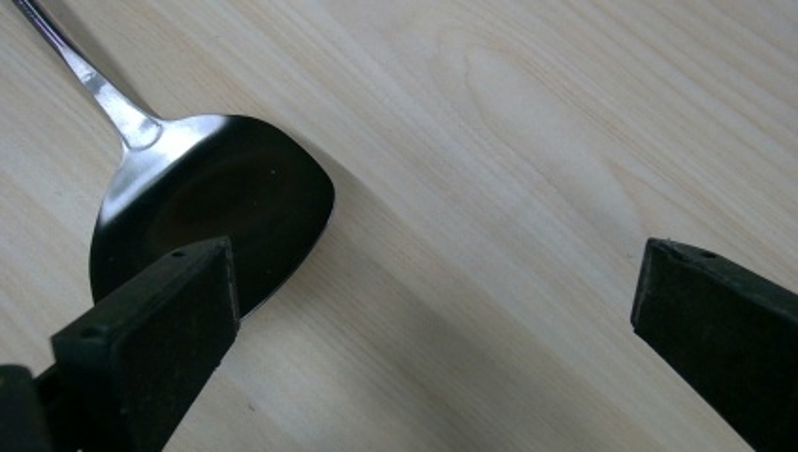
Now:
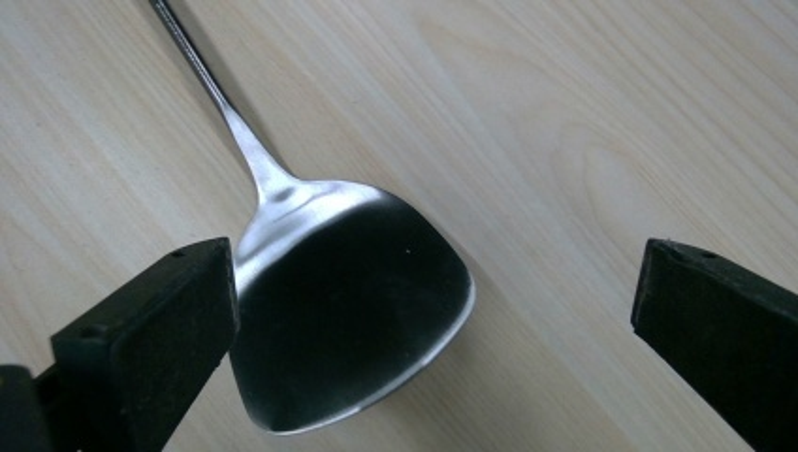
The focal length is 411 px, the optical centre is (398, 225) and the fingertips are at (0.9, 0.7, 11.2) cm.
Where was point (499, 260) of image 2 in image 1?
[384, 175]
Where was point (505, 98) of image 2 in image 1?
[375, 11]
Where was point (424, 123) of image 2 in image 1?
[291, 46]
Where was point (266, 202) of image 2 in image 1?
[130, 147]
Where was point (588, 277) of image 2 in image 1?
[481, 181]
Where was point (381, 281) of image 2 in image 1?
[247, 206]
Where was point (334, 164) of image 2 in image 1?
[200, 100]
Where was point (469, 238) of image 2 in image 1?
[349, 156]
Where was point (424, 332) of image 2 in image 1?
[292, 247]
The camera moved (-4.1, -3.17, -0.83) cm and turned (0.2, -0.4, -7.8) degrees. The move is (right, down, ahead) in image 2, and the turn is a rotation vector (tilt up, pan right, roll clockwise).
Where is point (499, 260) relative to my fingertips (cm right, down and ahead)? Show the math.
Match in image 1: (384, 175)
Lens distortion: small
Corrected for the turn = (384, 175) rotated by (-0.2, 0.4, 7.8) degrees = (394, 175)
Shift in x = 394 - 499 = -105 px
Pixels from centre = 394 - 398 = -4 px
Depth = (focal length · move right - pixels from centre · move ahead) / shift = (411 · (-4.1) - (-4) · (-0.83)) / (-105) = (-1685.1 - 3.32) / (-105) = -1688.42 / (-105) = 16.1 cm
Right of the camera = (x - centre x) · depth / focal length = (499 - 398) · 16.1 / 411 = 4.0 cm
Down from the camera = (y - centre y) · depth / focal length = (260 - 225) · 16.1 / 411 = 1.4 cm
From the fingertips = (right, down, depth) - fingertips = (4.0, 1.4, 16.1) - (0.9, 0.7, 11.2) = (3.1, 0.7, 4.9) cm
Would the fingertips close on that exact spot? no
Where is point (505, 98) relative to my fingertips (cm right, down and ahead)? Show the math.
Match in image 1: (375, 11)
Lens distortion: small
Corrected for the turn = (375, 11) rotated by (-0.2, 0.4, 7.8) degrees = (407, 12)
Shift in x = 407 - 505 = -98 px
Pixels from centre = 407 - 398 = 9 px
Depth = (focal length · move right - pixels from centre · move ahead) / shift = (411 · (-4.1) - 9 · (-0.83)) / (-98) = (-1685.1 - (-7.47)) / (-98) = -1677.63 / (-98) = 17.1 cm
Right of the camera = (x - centre x) · depth / focal length = (505 - 398) · 17.1 / 411 = 4.5 cm
Down from the camera = (y - centre y) · depth / focal length = (98 - 225) · 17.1 / 411 = -5.3 cm
From the fingertips = (right, down, depth) - fingertips = (4.5, -5.3, 17.1) - (0.9, 0.7, 11.2) = (3.6, -6.0, 5.9) cm
Would the fingertips close on that exact spot? no
